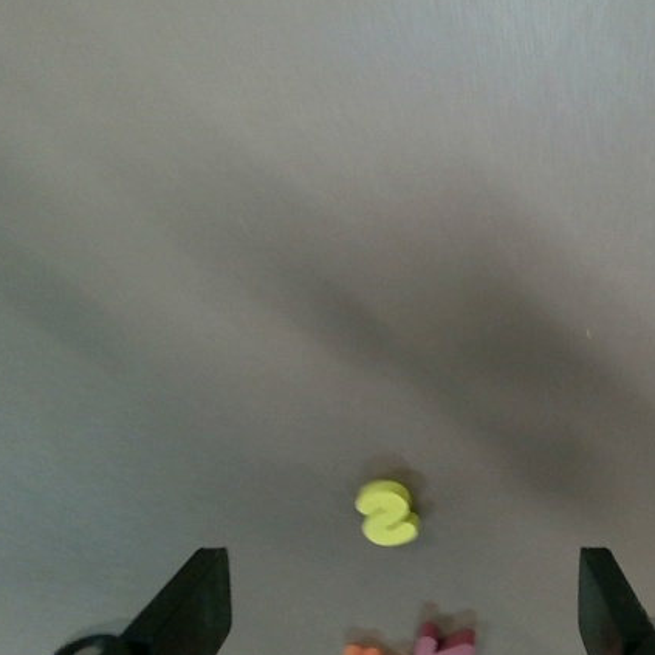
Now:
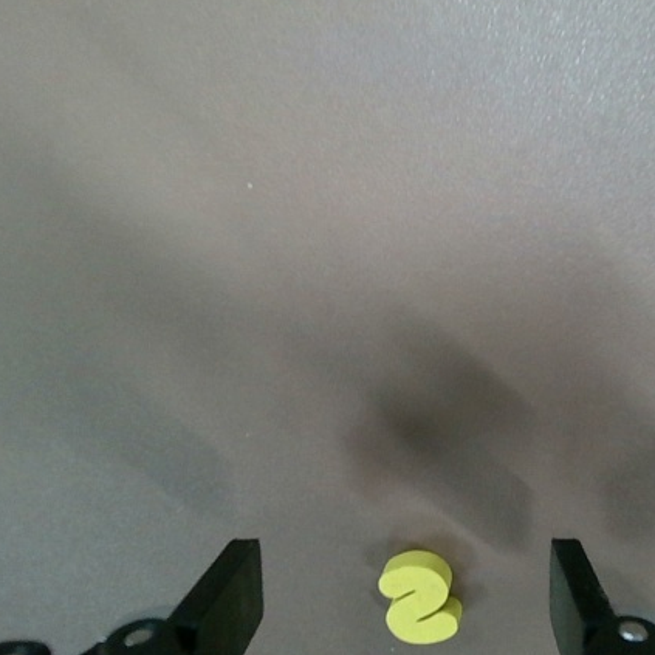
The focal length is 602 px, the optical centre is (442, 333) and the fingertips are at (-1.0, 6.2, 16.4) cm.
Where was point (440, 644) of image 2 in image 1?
[405, 545]
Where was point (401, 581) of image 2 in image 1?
[373, 502]
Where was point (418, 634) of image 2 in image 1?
[388, 538]
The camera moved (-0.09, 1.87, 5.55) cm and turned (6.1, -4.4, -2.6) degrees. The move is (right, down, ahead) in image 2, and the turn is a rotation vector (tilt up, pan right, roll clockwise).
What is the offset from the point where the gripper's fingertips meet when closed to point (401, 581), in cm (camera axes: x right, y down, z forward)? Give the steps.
Same point in image 1: (373, 502)
Lens distortion: small
Without the rotation = (373, 502) rotated by (-6.1, 4.4, 2.6) degrees = (409, 570)
Disparity in y = 570 - 581 = -11 px
Pixels from centre = 570 - 333 = 237 px
Depth = (focal length * move down - pixels from centre * move ahead) / disparity = (602 * 1.87 - 237 * 5.55) / (-11) = (1125.74 - 1315.35) / (-11) = -189.61 / (-11) = 17.2 cm
Right of the camera = (x - centre x) * depth / focal length = (401 - 442) * 17.2 / 602 = -1.2 cm
Down from the camera = (y - centre y) * depth / focal length = (581 - 333) * 17.2 / 602 = 7.1 cm
From the fingertips = (right, down, depth) - fingertips = (-1.2, 7.1, 17.2) - (-1.0, 6.2, 16.4) = (-0.2, 0.9, 0.8) cm
Between the fingers? maybe
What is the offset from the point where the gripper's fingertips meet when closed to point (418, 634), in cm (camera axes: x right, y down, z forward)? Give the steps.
Same point in image 1: (388, 538)
Lens distortion: small
Without the rotation = (388, 538) rotated by (-6.1, 4.4, 2.6) degrees = (422, 610)
Disparity in y = 610 - 634 = -24 px
Pixels from centre = 610 - 333 = 277 px
Depth = (focal length * move down - pixels from centre * move ahead) / disparity = (602 * 1.87 - 277 * 5.55) / (-24) = (1125.74 - 1537.35) / (-24) = -411.61 / (-24) = 17.2 cm
Right of the camera = (x - centre x) * depth / focal length = (418 - 442) * 17.2 / 602 = -0.7 cm
Down from the camera = (y - centre y) * depth / focal length = (634 - 333) * 17.2 / 602 = 8.6 cm
From the fingertips = (right, down, depth) - fingertips = (-0.7, 8.6, 17.2) - (-1.0, 6.2, 16.4) = (0.3, 2.4, 0.8) cm
Between the fingers? no
